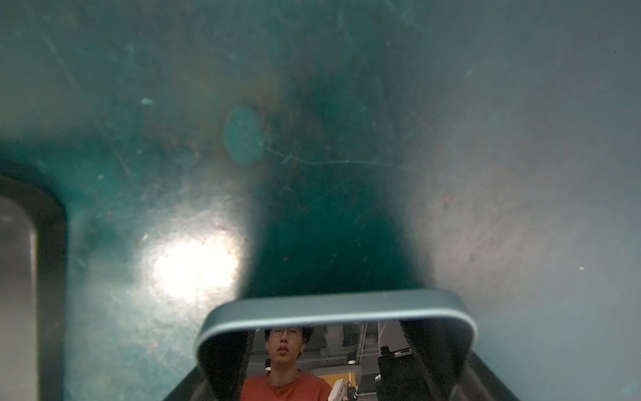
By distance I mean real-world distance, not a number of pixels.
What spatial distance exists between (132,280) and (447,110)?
115mm

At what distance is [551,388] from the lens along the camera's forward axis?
11.4 centimetres

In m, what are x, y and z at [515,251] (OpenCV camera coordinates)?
(0.072, 0.018, 0.088)

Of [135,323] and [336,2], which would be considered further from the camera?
[135,323]

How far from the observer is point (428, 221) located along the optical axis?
0.084 m

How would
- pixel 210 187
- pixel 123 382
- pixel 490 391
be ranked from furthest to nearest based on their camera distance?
pixel 123 382 → pixel 210 187 → pixel 490 391

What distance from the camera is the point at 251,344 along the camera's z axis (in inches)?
3.43

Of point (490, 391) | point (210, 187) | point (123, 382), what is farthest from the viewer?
point (123, 382)

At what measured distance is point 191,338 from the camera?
99mm

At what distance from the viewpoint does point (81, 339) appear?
0.098 m

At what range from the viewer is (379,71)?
0.068 metres

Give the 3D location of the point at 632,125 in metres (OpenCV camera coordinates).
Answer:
(0.099, -0.022, 0.073)

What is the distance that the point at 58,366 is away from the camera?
100 millimetres

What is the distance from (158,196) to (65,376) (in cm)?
8.3

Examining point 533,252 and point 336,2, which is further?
point 533,252

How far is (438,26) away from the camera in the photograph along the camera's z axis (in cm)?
6.4

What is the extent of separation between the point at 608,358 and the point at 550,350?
0.032m

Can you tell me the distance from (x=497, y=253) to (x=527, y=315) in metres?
0.035

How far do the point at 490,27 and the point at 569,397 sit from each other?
0.541 feet

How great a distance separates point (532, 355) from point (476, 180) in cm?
8.8

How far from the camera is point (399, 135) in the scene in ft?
0.243

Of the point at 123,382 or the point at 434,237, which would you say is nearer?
the point at 434,237

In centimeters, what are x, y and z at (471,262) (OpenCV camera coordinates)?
(5.6, 2.2, 8.9)
